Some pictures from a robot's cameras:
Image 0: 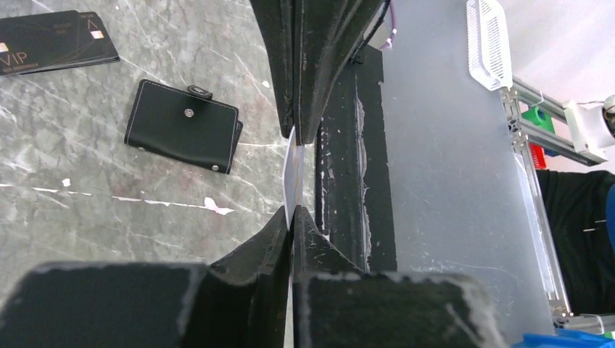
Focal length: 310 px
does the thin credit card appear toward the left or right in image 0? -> left
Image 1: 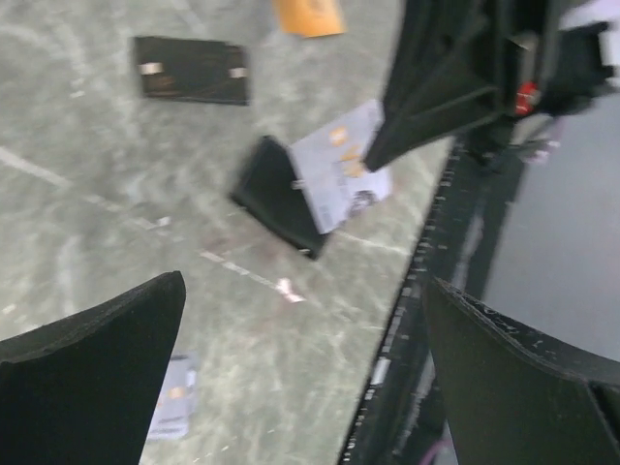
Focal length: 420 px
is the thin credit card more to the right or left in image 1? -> left
